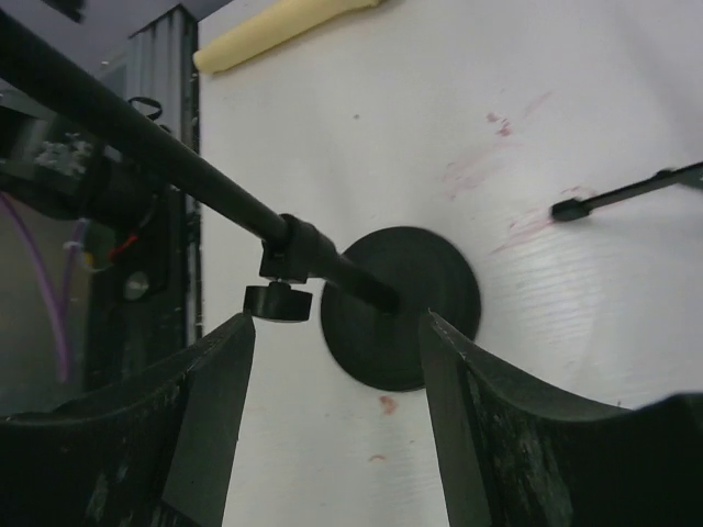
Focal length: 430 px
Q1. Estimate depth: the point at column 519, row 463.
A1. The camera's distance to the point at column 519, row 463 comes out to 61mm.

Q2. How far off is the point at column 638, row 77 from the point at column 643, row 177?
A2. The segment joining the point at column 643, row 177 and the point at column 638, row 77 has a length of 74mm.

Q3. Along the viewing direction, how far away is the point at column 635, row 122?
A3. Relative to the camera, the point at column 635, row 122 sits at a depth of 275mm.

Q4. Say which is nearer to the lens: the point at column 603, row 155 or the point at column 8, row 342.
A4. In this photo, of the point at column 603, row 155 and the point at column 8, row 342, the one closer to the camera is the point at column 603, row 155.

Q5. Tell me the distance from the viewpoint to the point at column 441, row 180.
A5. The estimated depth of the point at column 441, row 180 from the camera is 322mm.

